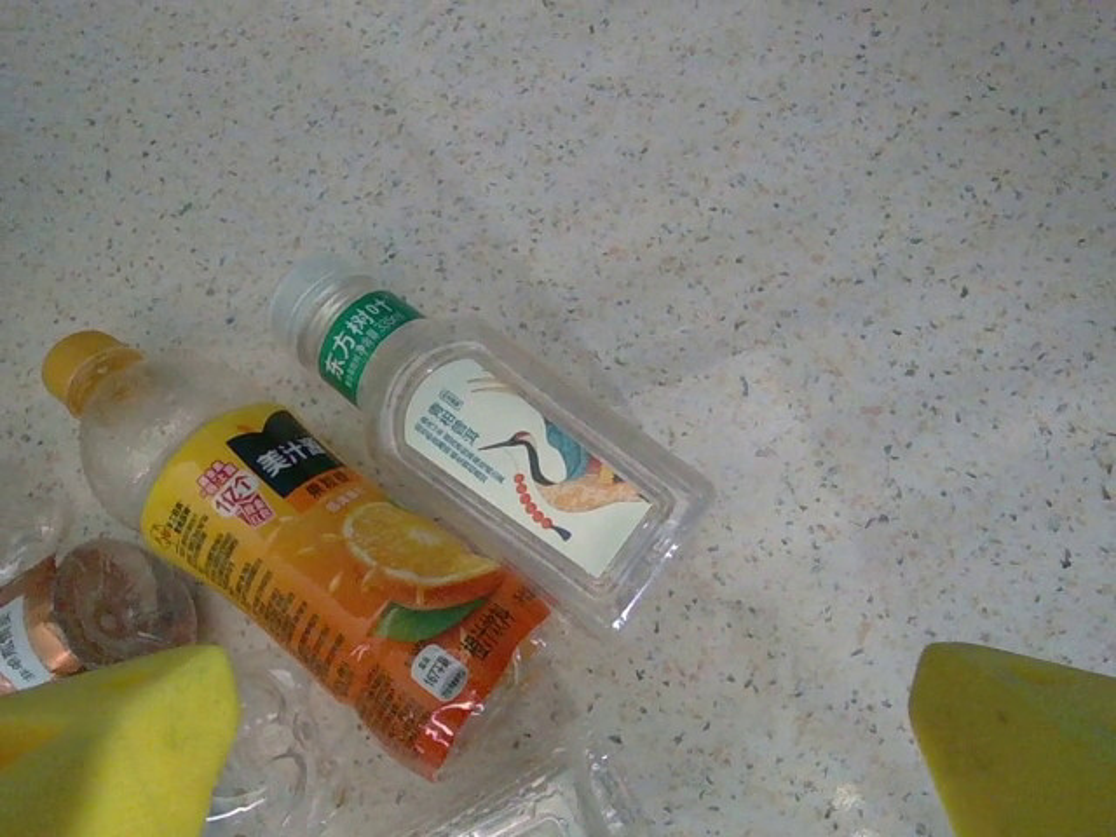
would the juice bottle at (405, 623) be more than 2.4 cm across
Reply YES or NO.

YES.

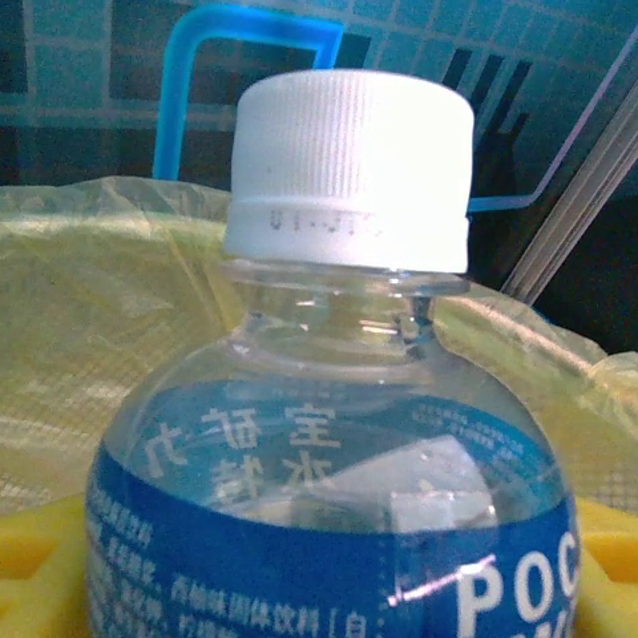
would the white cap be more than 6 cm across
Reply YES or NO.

NO.

